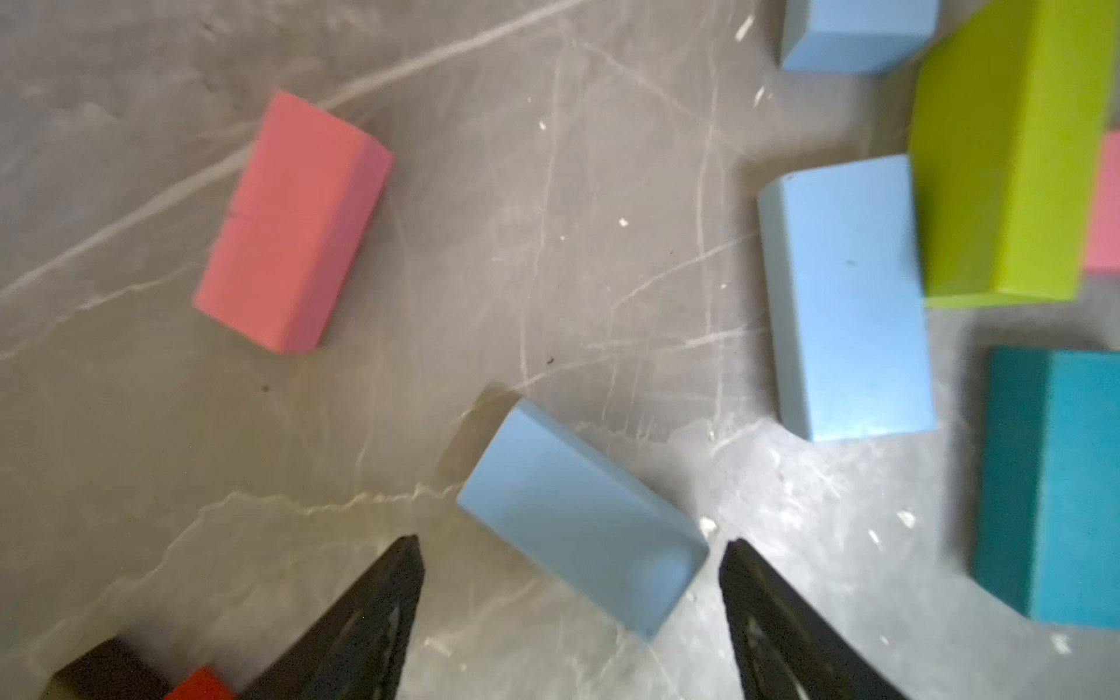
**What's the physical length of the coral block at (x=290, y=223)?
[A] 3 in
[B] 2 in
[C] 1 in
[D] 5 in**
[B] 2 in

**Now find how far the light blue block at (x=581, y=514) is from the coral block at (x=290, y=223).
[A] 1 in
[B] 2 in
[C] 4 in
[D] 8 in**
[C] 4 in

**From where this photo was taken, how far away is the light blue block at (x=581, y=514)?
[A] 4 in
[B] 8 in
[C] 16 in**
[A] 4 in

